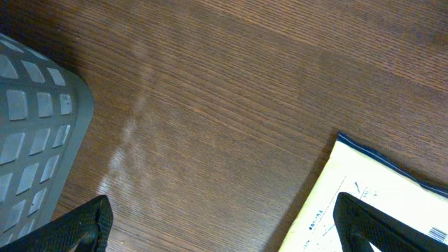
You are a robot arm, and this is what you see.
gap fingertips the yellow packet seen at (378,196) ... 6.8 inches
